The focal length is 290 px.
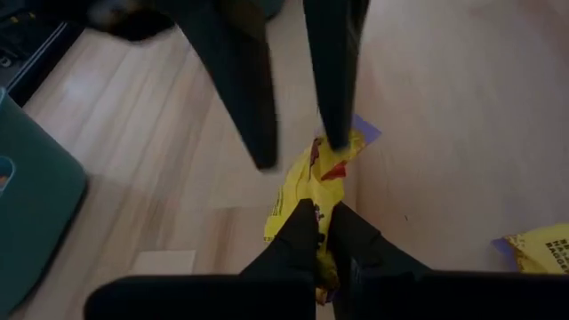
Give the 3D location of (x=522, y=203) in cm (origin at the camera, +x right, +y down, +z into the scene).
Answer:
(10.9, 1.9, 13.1)

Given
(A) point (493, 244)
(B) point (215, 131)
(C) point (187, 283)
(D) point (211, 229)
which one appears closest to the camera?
(C) point (187, 283)

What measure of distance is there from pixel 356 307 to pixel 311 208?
0.037 meters

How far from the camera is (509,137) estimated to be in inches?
5.90

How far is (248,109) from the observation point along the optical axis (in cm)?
9.3

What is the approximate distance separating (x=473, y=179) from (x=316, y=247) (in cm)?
11.4

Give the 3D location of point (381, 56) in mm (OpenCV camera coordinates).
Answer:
(71, -79, 213)

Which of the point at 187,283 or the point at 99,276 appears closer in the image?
the point at 187,283

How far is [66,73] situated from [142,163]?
0.832 feet

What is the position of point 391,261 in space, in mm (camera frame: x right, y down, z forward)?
(22, 21, 61)

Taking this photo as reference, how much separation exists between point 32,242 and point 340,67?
217mm

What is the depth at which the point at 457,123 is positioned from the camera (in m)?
0.164

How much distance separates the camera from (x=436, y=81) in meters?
0.185

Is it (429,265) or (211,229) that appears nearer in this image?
(429,265)

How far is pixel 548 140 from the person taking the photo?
0.470 ft

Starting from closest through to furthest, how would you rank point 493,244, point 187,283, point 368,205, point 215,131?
point 187,283, point 493,244, point 368,205, point 215,131

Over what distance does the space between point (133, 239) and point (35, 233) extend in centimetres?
6.2

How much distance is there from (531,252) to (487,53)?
0.135 metres

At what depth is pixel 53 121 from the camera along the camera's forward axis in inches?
12.11

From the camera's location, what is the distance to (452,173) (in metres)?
0.148

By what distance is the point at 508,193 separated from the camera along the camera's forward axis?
0.443 ft

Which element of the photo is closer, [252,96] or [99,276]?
[252,96]

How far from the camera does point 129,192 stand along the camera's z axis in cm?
21.1
